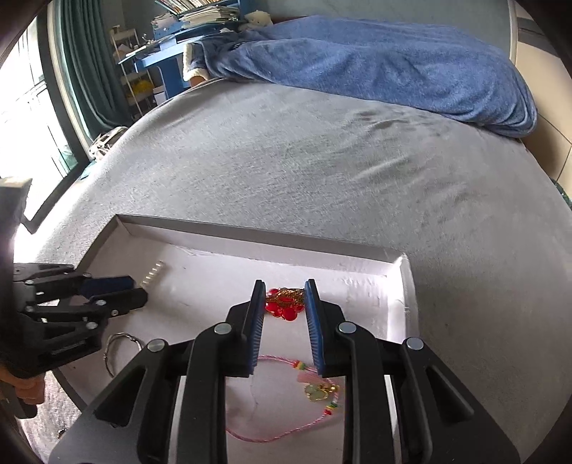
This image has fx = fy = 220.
Q: How far away does the point at (457, 316) sit from the point where this was shot (millimeters)?
A: Maybe 134 mm.
Q: Could you check which is nearer to the camera, the point at (443, 134) or the point at (291, 84)?
A: Closer: the point at (443, 134)
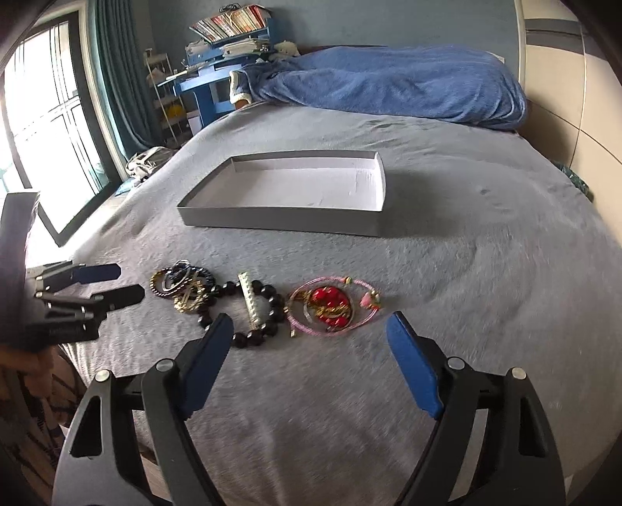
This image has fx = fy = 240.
Q: How far away does the point at (271, 196) sit from the point where this was shot (millimeters)?
A: Maybe 368 mm.
Q: Could you check which is nearer to the camera, the point at (191, 106) or the point at (132, 222)?
A: Closer: the point at (132, 222)
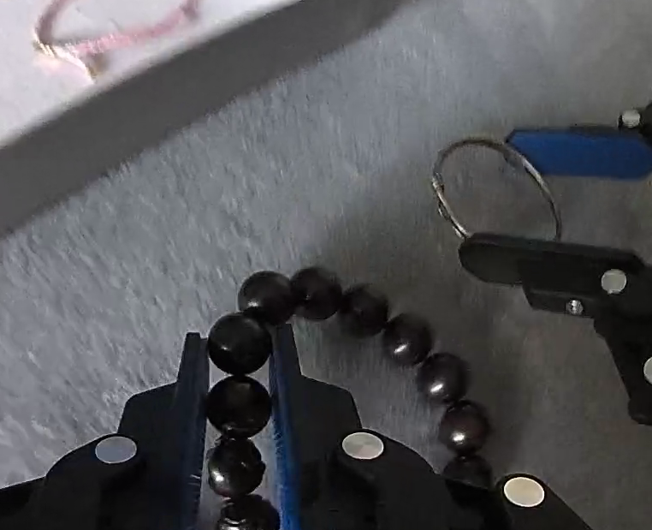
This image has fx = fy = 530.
Q: How far away does the point at (30, 74) sit from the point where this was shot (millimeters)?
A: Maybe 172 mm.
Q: Could you check which is nearer to the camera, the point at (240, 522) or the point at (458, 38)?
A: Closer: the point at (240, 522)
